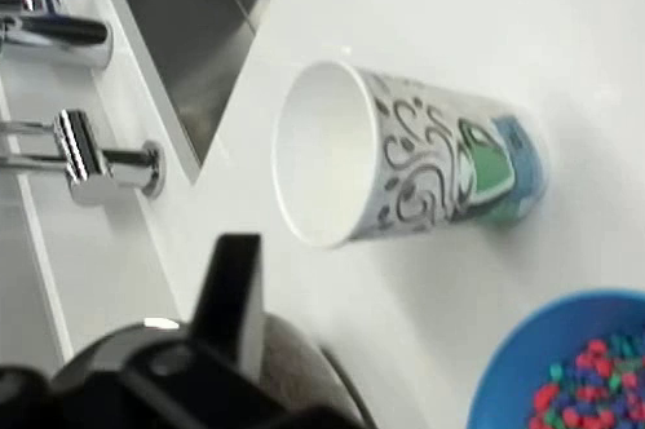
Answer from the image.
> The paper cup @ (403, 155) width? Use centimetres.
I'd estimate 7.0 cm.
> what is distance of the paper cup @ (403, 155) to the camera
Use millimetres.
Roughly 401 mm.
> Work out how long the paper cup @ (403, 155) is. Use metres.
around 0.122 m
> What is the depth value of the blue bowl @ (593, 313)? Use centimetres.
Depth: 36.5 cm.
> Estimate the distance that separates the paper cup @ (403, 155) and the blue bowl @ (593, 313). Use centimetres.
Straight line: 10.0 cm.
